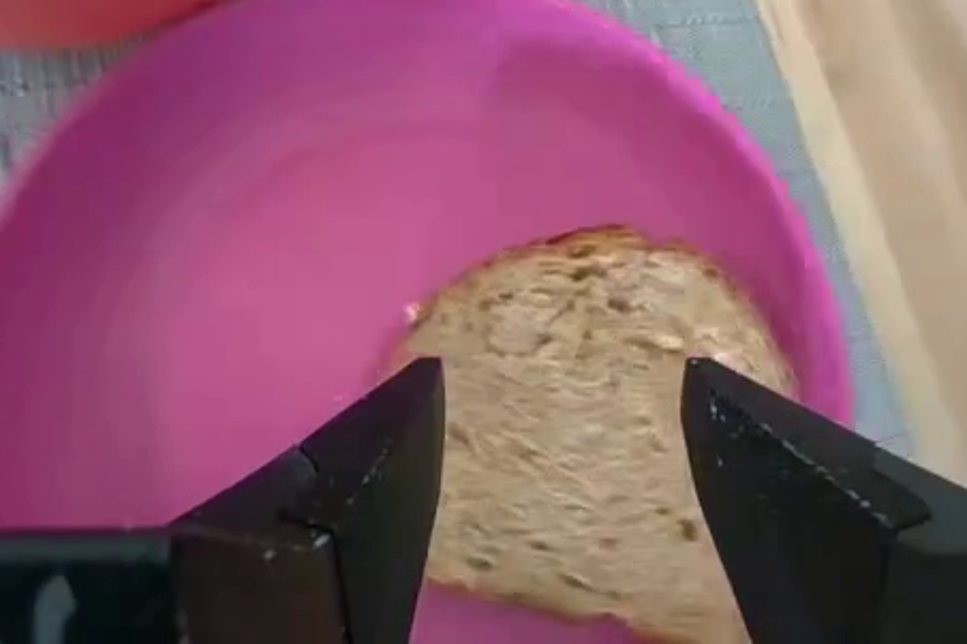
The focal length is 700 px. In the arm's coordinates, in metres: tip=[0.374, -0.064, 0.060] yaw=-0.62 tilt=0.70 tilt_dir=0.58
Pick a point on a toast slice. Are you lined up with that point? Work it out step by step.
Toast slice: at (585, 407)
Spot straight below the gripper: (493, 409)
Gap right in the image ~ 0.020 m
Gap up in the image ~ 0.001 m
Image right, in the arm's axes = (cos(yaw), sin(yaw)) = (cos(-0.62), sin(-0.62)) = (0.814, -0.581)
Image up, in the arm's axes = (-sin(yaw), cos(yaw)) = (0.581, 0.814)
Move = gap right * image right + gap up * image up = 0.020 * (0.814, -0.581) + 0.001 * (0.581, 0.814) = (0.017, -0.011) m
New position = tip + move = (0.374, -0.064) + (0.017, -0.011) = (0.391, -0.075) m
Length of the move = sqrt(0.017**2 + (-0.011)**2) = 0.02025 m
Lined up (within 0.02 m)? 0.02025 >= 0.02, so no
